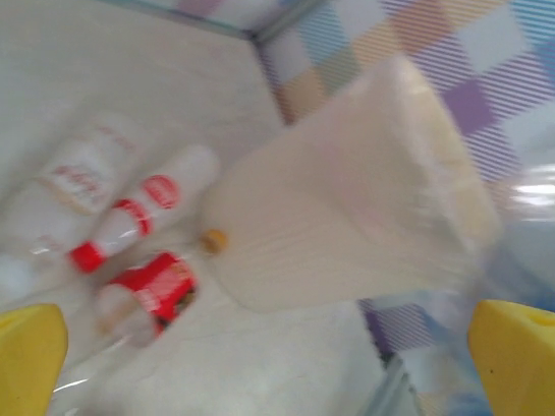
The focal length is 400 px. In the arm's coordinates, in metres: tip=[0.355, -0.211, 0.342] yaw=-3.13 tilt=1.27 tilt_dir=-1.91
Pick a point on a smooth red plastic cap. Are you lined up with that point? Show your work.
Smooth red plastic cap: at (87, 257)
Where the gripper would land if lowered vertically: left of the image
Error right in the image ≈ 0.074 m
Error up in the image ≈ 0.137 m
Image right, in the arm's axes = (cos(yaw), sin(yaw)) = (cos(-3.13), sin(-3.13)) = (-1.000, -0.012)
Image up, in the arm's axes = (-sin(yaw), cos(yaw)) = (0.012, -1.000)
Move = error right × image right + error up × image up = 0.074 × (-1.000, -0.012) + 0.137 × (0.012, -1.000) = (-0.072, -0.138) m
Target = tip + move = (0.355, -0.211) + (-0.072, -0.138) = (0.283, -0.349) m
Distance to move = √((-0.072)² + (-0.138)²) = 0.156 m
Lined up (within 0.02 m)? 0.156 ≥ 0.02, so no
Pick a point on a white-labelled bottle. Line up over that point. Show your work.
White-labelled bottle: at (168, 192)
Where the gripper would land if lowered vertically: left of the image
Error right in the image ≈ 0.127 m
Error up in the image ≈ 0.222 m
Image right, in the arm's axes = (cos(yaw), sin(yaw)) = (cos(-3.13), sin(-3.13)) = (-1.000, -0.012)
Image up, in the arm's axes = (-sin(yaw), cos(yaw)) = (0.012, -1.000)
Move = error right × image right + error up × image up = 0.127 × (-1.000, -0.012) + 0.222 × (0.012, -1.000) = (-0.124, -0.224) m
Target = tip + move = (0.355, -0.211) + (-0.124, -0.224) = (0.231, -0.435) m
Distance to move = √((-0.124)² + (-0.224)²) = 0.256 m
Lined up before the move (within 0.02 m)? 0.256 ≥ 0.02, so no
